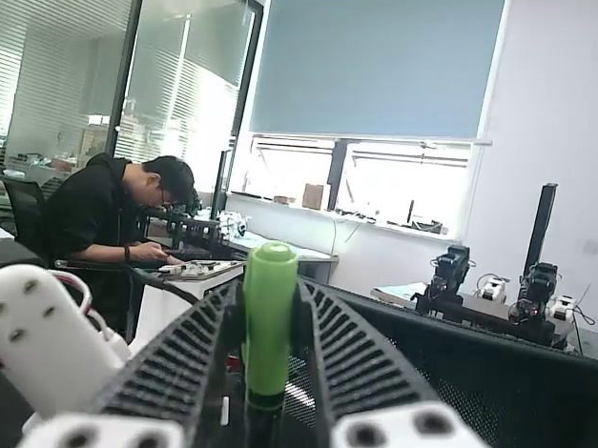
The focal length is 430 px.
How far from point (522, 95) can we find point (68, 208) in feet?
6.917

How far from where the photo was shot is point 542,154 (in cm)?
204.9

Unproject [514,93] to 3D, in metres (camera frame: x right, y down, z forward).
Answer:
(1.088, -0.657, 2.151)

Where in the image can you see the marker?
(270, 308)

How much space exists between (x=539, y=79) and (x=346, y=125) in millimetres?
1106

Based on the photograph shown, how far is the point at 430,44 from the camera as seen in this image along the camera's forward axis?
2.412 meters

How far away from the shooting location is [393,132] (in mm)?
2530

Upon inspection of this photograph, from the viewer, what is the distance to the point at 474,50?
7.365 ft

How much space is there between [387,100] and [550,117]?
2.915 feet

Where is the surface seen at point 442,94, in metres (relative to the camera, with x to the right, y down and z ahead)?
(0.785, -0.709, 2.343)

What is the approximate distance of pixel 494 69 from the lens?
7.167 feet

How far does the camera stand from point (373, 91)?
2.641 m

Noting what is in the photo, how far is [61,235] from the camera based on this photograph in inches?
62.05

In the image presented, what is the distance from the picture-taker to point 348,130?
274.9 centimetres
